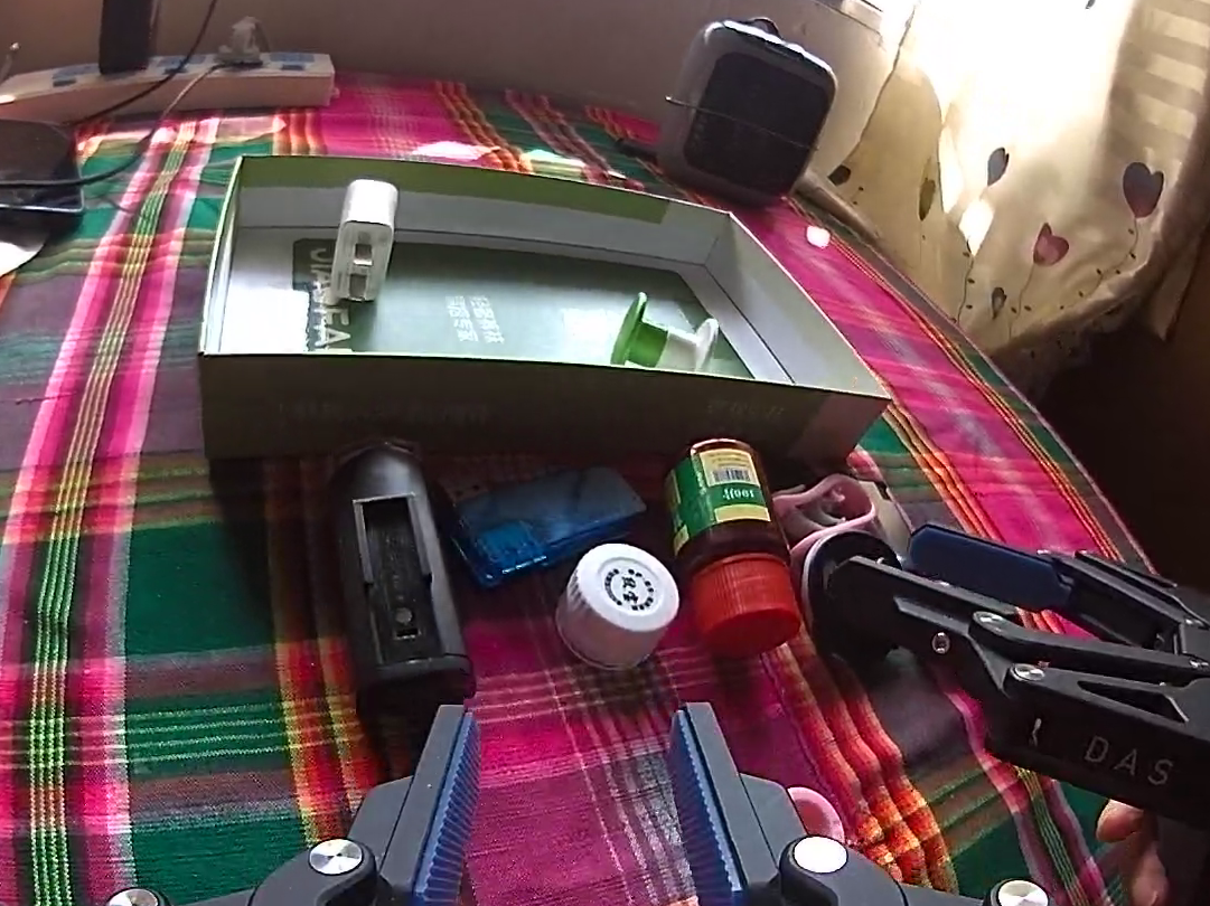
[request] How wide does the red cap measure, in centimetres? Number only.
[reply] 2.7
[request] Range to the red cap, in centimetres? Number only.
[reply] 16.7
